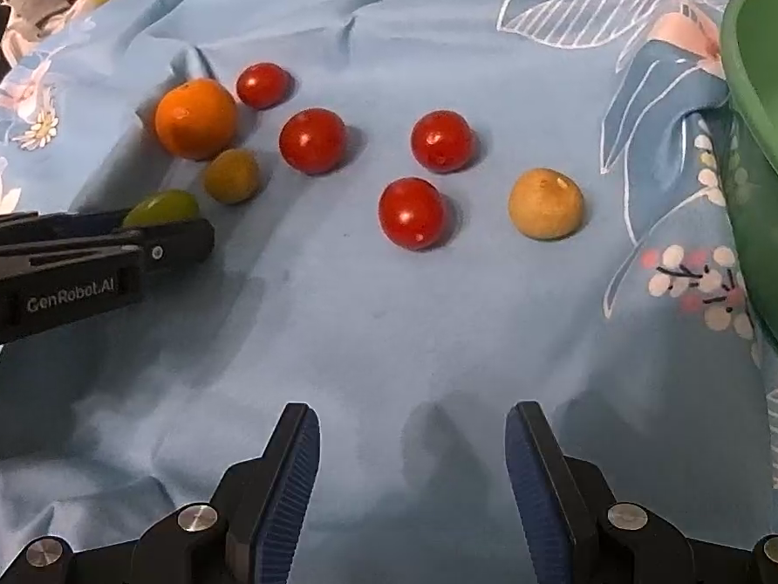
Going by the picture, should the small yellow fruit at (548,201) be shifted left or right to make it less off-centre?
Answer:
Left
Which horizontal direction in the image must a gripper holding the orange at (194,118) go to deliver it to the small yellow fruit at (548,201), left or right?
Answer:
Right
